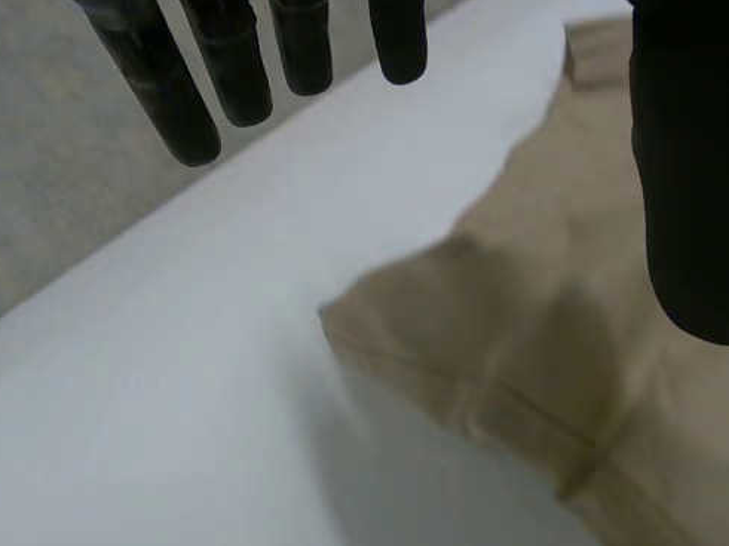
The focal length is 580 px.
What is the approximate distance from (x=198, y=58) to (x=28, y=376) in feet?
1.065

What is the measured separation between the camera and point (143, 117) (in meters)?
0.586

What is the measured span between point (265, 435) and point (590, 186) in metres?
0.230

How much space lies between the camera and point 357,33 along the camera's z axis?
622 millimetres

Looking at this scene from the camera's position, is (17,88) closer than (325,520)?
No

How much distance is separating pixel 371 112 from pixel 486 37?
0.131m

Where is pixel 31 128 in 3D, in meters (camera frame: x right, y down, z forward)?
(-0.308, -0.135, 0.558)

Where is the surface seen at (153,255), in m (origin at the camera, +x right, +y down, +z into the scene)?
(-0.185, -0.015, 0.527)

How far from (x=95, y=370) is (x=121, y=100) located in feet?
0.926

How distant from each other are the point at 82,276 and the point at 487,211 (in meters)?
0.414

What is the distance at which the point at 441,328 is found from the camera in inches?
11.85

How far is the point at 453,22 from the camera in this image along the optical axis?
604 millimetres

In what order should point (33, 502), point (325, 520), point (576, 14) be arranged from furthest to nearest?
point (576, 14) > point (33, 502) > point (325, 520)

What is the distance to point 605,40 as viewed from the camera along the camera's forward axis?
1.407 ft

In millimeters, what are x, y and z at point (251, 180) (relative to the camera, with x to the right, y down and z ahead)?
(-104, -87, 550)

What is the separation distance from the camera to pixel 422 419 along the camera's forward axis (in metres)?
0.271

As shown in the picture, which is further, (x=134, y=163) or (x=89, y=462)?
(x=134, y=163)

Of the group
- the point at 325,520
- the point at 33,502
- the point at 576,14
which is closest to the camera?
the point at 325,520

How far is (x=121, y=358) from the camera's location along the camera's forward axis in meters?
0.420

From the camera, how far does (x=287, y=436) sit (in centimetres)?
29.8

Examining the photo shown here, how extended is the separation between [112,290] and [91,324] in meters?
0.040

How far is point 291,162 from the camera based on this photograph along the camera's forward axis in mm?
537

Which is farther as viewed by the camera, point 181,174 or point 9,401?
point 181,174
